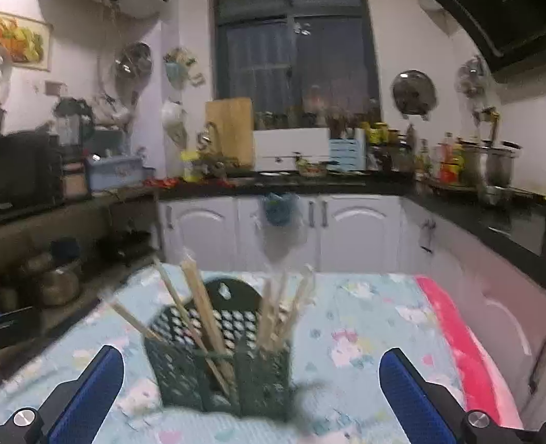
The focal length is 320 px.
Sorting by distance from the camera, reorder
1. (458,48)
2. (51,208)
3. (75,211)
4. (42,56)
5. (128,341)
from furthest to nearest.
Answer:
(458,48) → (42,56) → (75,211) → (51,208) → (128,341)

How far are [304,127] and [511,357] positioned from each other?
186.2 cm

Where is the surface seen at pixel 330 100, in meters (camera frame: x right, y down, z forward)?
(0.398, -0.836, 2.053)

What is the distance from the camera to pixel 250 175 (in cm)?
206.5

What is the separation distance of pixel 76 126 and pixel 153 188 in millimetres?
577

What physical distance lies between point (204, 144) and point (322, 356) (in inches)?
60.30

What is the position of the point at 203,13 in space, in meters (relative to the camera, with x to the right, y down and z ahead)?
(-0.474, -1.560, 1.946)

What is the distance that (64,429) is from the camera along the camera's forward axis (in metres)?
0.057

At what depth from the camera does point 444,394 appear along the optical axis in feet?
0.249

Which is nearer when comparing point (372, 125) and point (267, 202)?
point (267, 202)

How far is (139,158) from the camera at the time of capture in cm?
153.6

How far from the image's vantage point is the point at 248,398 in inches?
13.38

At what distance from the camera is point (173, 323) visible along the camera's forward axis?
406 mm

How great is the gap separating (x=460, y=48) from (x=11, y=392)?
8.186 feet

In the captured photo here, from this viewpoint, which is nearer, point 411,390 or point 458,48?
point 411,390

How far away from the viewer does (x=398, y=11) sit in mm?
1734

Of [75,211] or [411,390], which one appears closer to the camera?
[411,390]

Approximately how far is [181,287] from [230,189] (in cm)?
89.3

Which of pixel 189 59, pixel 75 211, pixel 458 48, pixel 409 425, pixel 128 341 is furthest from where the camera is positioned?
pixel 189 59

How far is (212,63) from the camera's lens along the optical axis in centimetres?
204.1

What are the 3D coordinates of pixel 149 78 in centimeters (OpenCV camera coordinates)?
(-77.2, -95.2, 180.1)

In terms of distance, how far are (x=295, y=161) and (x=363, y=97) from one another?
664 millimetres

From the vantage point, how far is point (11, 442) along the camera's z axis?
4.2 centimetres
